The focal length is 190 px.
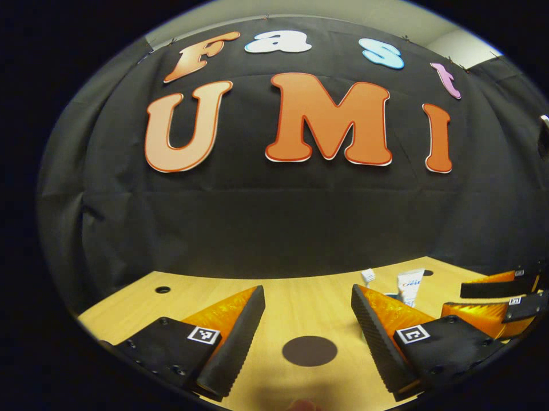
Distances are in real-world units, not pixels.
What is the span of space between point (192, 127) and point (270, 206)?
14.15 inches

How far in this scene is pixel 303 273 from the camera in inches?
21.29

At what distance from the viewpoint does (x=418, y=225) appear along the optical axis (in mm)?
507

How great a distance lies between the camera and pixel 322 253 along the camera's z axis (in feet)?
1.74

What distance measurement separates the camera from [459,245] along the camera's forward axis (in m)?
0.49

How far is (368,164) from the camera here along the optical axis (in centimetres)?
48.2

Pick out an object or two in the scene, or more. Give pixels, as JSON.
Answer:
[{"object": "coaster", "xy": [310, 350]}]

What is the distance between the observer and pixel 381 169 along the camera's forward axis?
0.48 m

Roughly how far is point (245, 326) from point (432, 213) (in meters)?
0.74

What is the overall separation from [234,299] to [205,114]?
540 millimetres

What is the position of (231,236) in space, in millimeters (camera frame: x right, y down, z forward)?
(-126, 99, 517)

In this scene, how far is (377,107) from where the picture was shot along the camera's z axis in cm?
44.2

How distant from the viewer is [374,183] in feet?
1.61

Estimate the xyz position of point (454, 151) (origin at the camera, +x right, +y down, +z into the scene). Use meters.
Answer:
(0.725, -0.273, 0.444)

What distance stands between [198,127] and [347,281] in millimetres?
695
